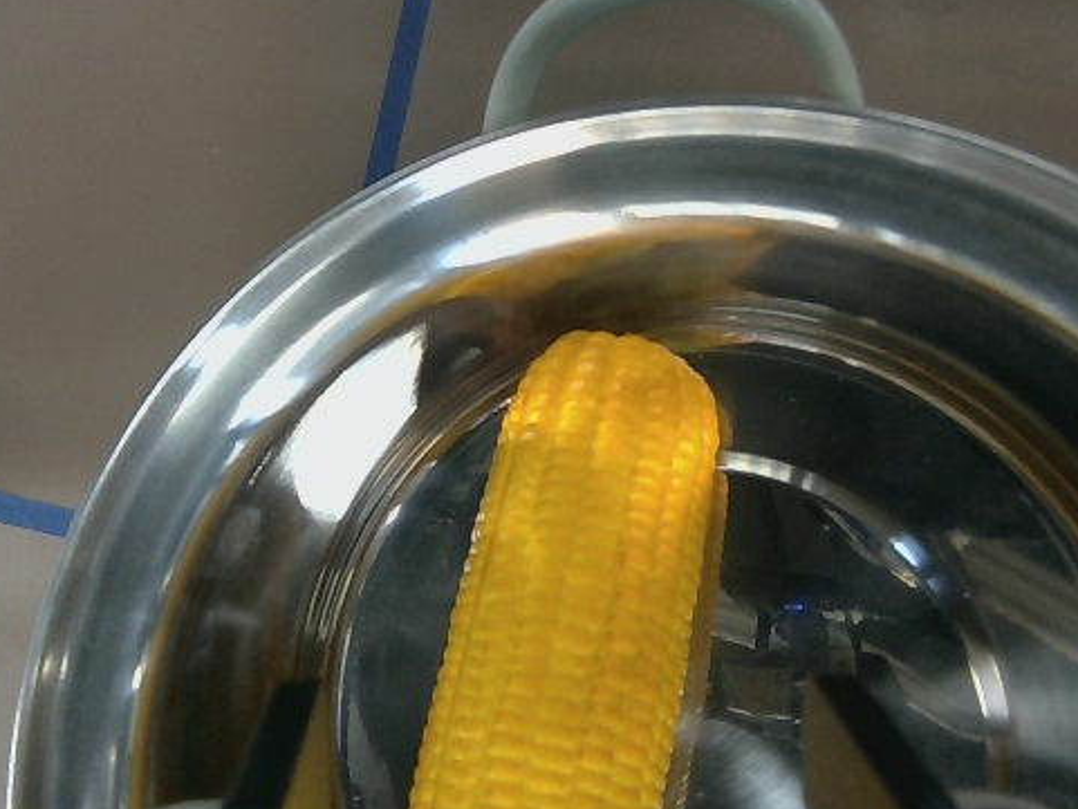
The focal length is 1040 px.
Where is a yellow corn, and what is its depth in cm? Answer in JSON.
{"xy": [545, 756], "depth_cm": 20.0}
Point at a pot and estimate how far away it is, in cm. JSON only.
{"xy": [933, 326], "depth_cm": 19.5}
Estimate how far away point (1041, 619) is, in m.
0.219
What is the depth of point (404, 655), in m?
0.256
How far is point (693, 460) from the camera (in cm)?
21.5
